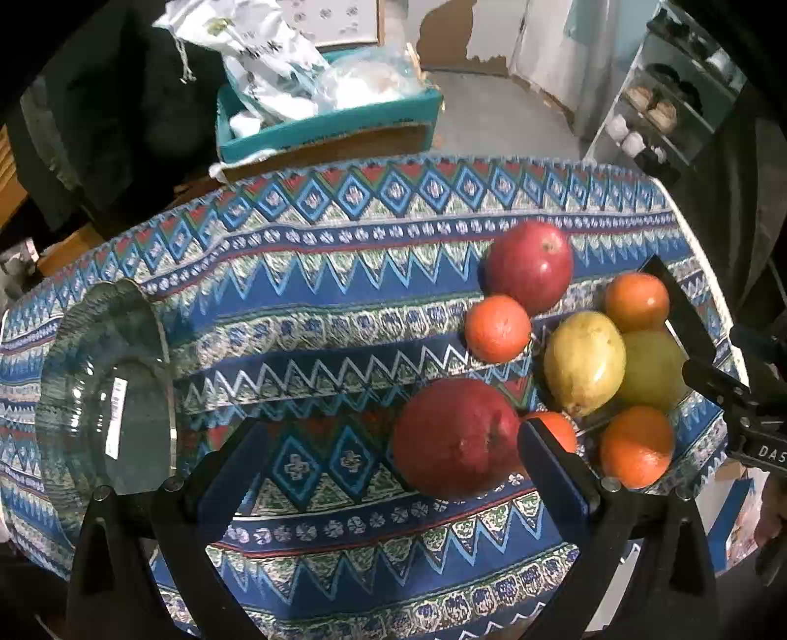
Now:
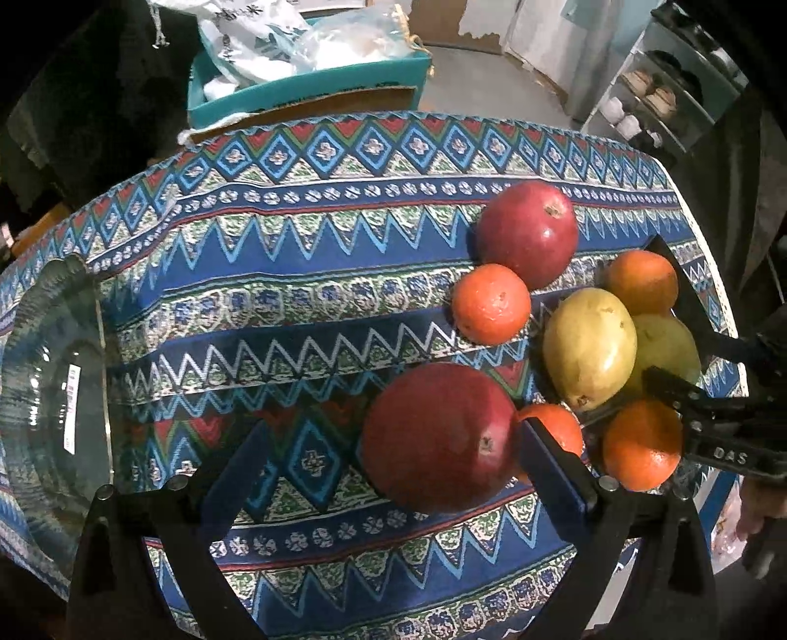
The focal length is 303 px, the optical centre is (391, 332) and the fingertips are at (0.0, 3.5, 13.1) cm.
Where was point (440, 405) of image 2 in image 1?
[454, 413]
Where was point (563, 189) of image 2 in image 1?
[565, 220]
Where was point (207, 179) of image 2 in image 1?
[250, 219]
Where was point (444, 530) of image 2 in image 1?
[460, 521]
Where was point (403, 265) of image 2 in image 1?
[424, 297]
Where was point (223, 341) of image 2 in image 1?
[274, 361]
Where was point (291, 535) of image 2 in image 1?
[329, 523]
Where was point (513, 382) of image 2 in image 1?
[518, 394]
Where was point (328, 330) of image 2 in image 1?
[363, 352]
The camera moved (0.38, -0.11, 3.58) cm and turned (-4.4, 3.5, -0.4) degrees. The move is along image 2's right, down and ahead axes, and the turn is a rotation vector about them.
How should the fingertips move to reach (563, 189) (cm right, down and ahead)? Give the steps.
In image 1: (565, 220)
Lens distortion: too large to triangulate
Depth ≈ 23.0 cm
Right of the camera ≈ 16.4 cm
Down from the camera ≈ -13.6 cm
From the fingertips = (right, down, depth) − fingertips = (16.4, -13.6, 23.0) − (0.0, 3.5, 13.1) = (16.4, -17.1, 9.9) cm
Between the fingers? no
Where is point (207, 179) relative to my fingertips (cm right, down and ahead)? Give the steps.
In image 1: (250, 219)
Lens distortion: too large to triangulate
Depth ≈ 16.8 cm
Right of the camera ≈ -13.3 cm
Down from the camera ≈ -11.0 cm
From the fingertips = (right, down, depth) − fingertips = (-13.3, -11.0, 16.8) − (0.0, 3.5, 13.1) = (-13.3, -14.5, 3.7) cm
Between the fingers? no
